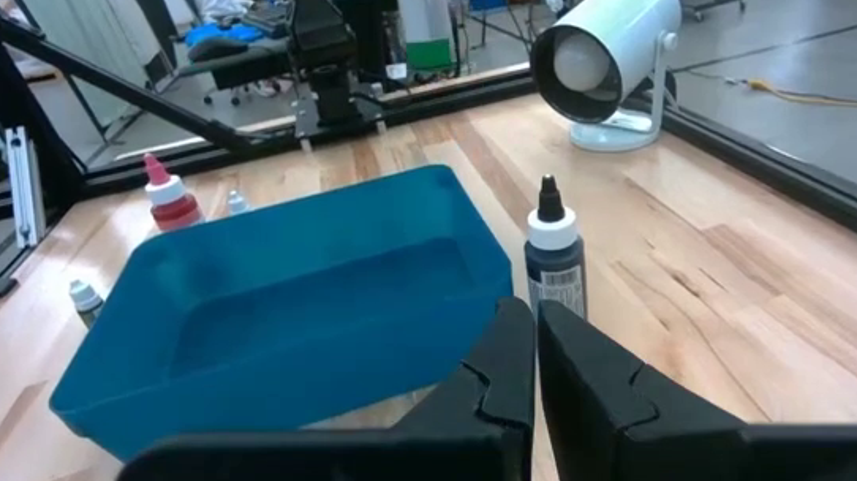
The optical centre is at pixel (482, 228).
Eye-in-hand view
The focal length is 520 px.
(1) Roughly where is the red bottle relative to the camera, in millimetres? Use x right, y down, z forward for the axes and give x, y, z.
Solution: (-256, -20, 423)
